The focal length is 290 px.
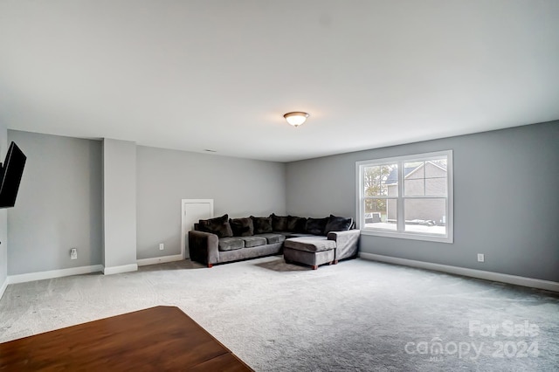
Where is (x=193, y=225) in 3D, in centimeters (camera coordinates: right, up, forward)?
(-193, -89, 659)

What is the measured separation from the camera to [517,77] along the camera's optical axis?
265 cm

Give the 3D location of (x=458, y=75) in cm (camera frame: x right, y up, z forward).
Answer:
(159, 98, 262)

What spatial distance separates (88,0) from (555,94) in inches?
165

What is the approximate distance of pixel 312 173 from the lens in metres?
7.67

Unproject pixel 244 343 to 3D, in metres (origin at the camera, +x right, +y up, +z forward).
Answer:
(-0.32, -1.43, 2.68)

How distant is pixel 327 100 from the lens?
10.7 feet

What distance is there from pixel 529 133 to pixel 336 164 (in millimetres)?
3595

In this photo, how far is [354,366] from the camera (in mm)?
2309

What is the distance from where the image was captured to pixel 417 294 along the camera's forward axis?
3.95m

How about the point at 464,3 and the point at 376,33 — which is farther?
the point at 376,33

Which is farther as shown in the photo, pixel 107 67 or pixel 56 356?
pixel 107 67

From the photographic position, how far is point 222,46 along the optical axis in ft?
6.97

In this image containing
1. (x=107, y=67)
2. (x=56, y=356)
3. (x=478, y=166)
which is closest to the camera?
(x=56, y=356)

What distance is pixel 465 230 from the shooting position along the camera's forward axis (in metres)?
4.91

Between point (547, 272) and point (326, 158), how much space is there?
454 cm

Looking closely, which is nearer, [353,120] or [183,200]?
[353,120]

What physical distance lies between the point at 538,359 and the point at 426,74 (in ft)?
8.29

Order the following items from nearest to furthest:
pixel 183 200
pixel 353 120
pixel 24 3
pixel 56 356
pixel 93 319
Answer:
pixel 56 356 → pixel 24 3 → pixel 93 319 → pixel 353 120 → pixel 183 200

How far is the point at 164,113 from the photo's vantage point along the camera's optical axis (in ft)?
12.3

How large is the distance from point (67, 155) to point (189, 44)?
4221mm

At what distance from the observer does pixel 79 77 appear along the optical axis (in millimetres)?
2609

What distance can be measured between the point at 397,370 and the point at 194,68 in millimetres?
2894
